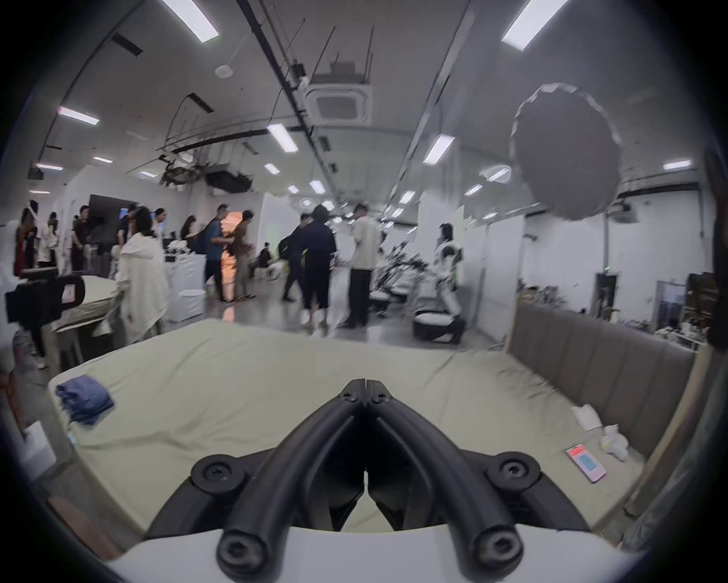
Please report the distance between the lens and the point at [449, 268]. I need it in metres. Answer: about 2.56 m
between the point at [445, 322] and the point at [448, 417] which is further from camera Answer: the point at [445, 322]
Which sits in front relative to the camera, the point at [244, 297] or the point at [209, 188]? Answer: the point at [244, 297]
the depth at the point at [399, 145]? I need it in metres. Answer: about 6.29 m
